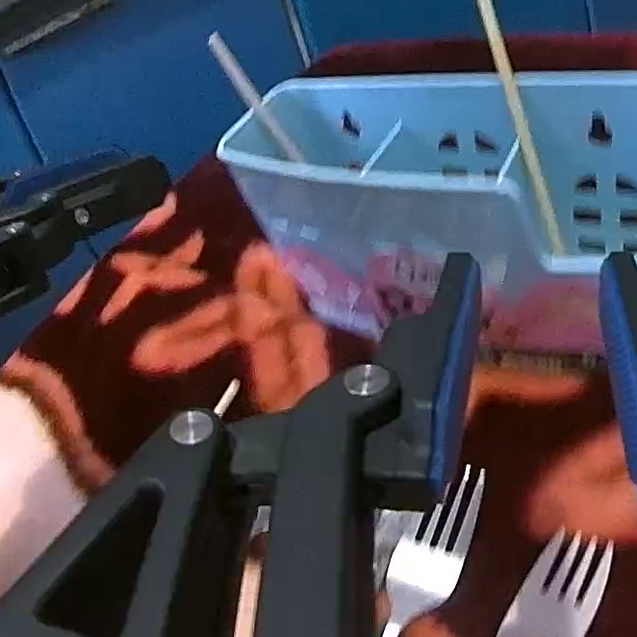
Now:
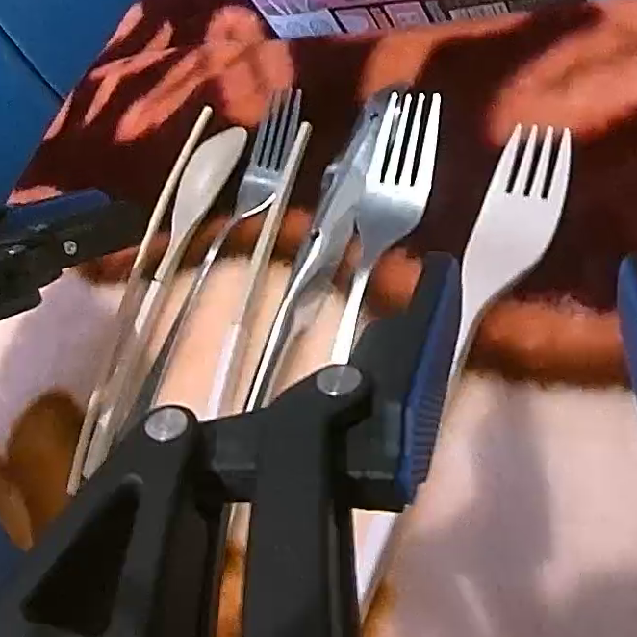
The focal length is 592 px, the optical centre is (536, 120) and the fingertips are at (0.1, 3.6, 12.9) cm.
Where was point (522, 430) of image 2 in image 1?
out of view
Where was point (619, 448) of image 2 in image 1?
out of view
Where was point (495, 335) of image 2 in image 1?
out of view
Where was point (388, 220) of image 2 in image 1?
[419, 586]
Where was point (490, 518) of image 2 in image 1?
out of view
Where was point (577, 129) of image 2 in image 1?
[618, 537]
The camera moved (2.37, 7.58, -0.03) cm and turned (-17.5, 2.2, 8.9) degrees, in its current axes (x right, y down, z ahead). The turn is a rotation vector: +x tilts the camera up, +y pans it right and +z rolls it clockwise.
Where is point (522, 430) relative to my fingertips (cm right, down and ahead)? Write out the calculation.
Match in image 1: out of view, so can't triangulate
Depth: about 13.5 cm
Right of the camera: about -0.3 cm
Down from the camera: about 7.8 cm
From the fingertips = (right, down, depth) - fingertips = (-0.3, 7.8, 13.5) - (0.1, 3.6, 12.9) = (-0.4, 4.2, 0.6) cm
Between the fingers? no
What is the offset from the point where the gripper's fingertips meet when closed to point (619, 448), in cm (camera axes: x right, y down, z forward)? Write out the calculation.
Match in image 1: out of view, so can't triangulate
Depth: about 12.7 cm
Right of the camera: about 2.0 cm
Down from the camera: about 8.0 cm
From the fingertips = (right, down, depth) - fingertips = (2.0, 8.0, 12.7) - (0.1, 3.6, 12.9) = (1.9, 4.4, -0.2) cm
Between the fingers? no
